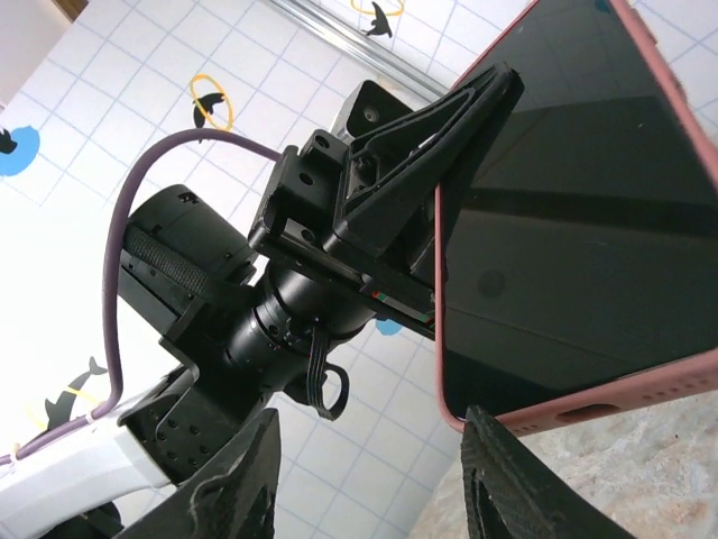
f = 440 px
**Question:** The pink case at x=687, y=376, left or right of the fingertips, and how much? (Unit: millimeters) Use a full sentence.
**Answer:** The left/right gap between the gripper fingers and the pink case measures 49 mm right.

**Question:** The phone, left or right of the fingertips, and how much? (Unit: millimeters) Use a full sentence.
**Answer:** The left/right gap between the gripper fingers and the phone measures 43 mm right.

**Question:** How far forward must the end effector still travel before its fingertips come level with the phone? (Unit: millimeters) Use a full sentence.
**Answer:** For the fingertips to be even with the phone, the arm must advance 12 mm.

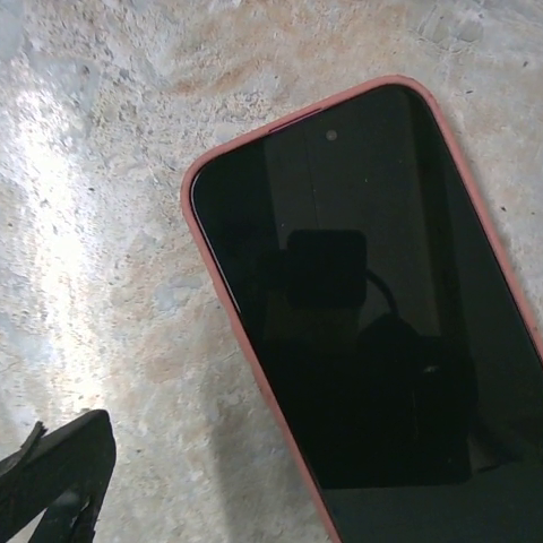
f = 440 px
**Question:** The phone case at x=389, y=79, left or right of the fingertips, and how much? (Unit: millimeters) Use a full sentence.
**Answer:** The left/right gap between the gripper fingers and the phone case measures 16 mm right.

**Question:** How far forward must the end effector still travel before its fingertips come level with the phone case? (Unit: millimeters) Use a full sentence.
**Answer:** For the fingertips to be even with the phone case, the arm must advance 58 mm.

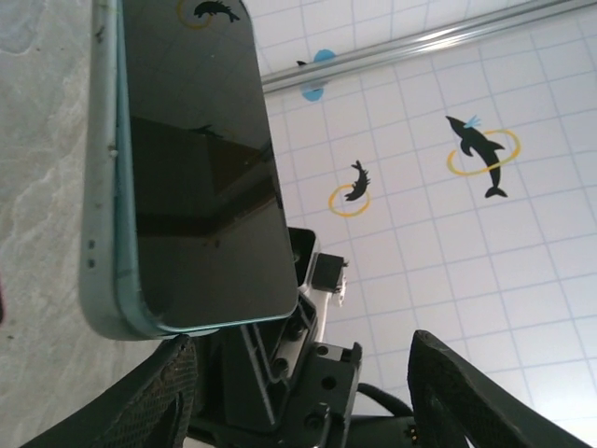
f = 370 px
**Question:** The phone, left or right of the fingertips, and how much? (Unit: millimeters) Use a full sentence.
**Answer:** The left/right gap between the gripper fingers and the phone measures 32 mm left.

**Question:** How far forward must the end effector still travel before its fingertips come level with the phone? (Unit: millimeters) Use a full sentence.
**Answer:** For the fingertips to be even with the phone, the arm must advance 16 mm.

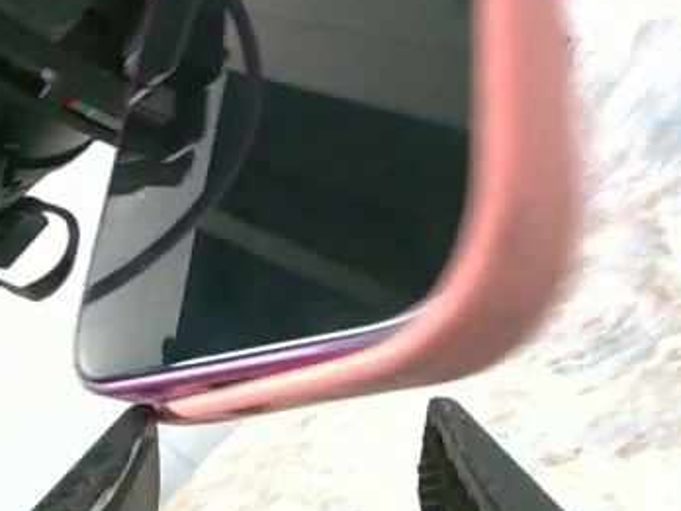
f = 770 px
**Question:** The pink-cased phone, left or right of the fingertips, and how much? (Unit: millimeters) Use a full sentence.
**Answer:** The left/right gap between the gripper fingers and the pink-cased phone measures 14 mm right.

